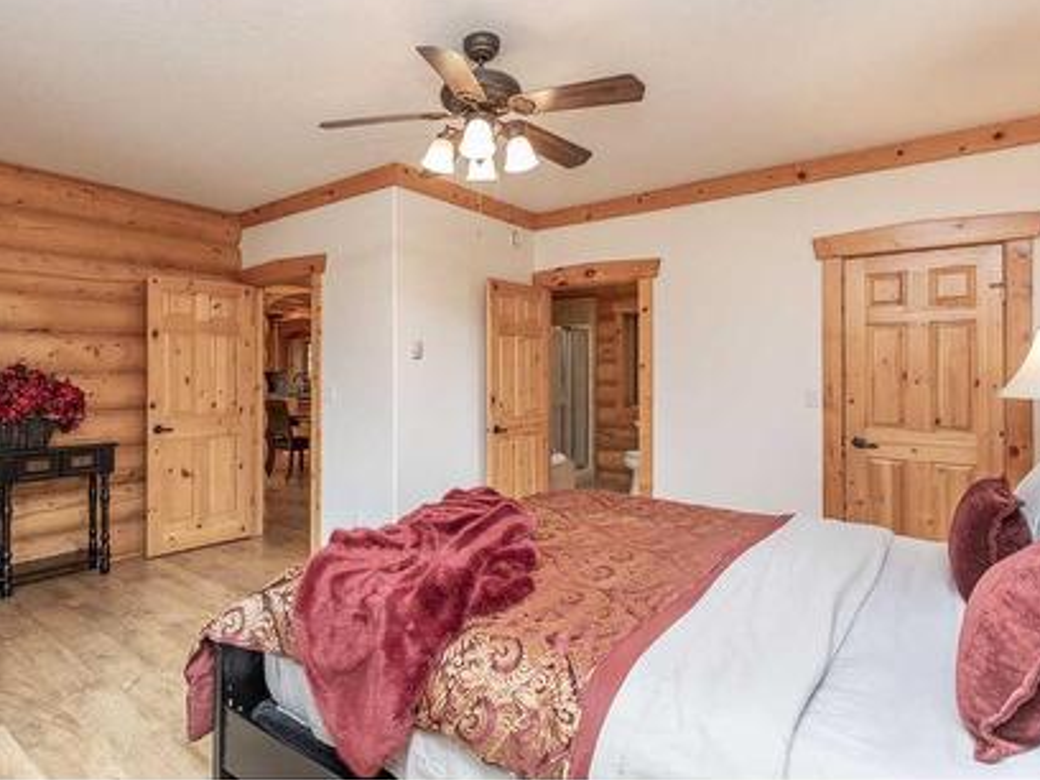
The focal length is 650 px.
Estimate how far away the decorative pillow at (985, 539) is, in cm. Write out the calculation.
Endpoints: (949, 567), (1022, 502)
Real size ≈ 27.1 cm
Size in pixels = √((1022 − 949)² + (567 − 502)²) = 98 px
Distance from the camera = focal length × real size ÷ size in pixels = 650 × 27.1 ÷ 98 = 179.7 cm
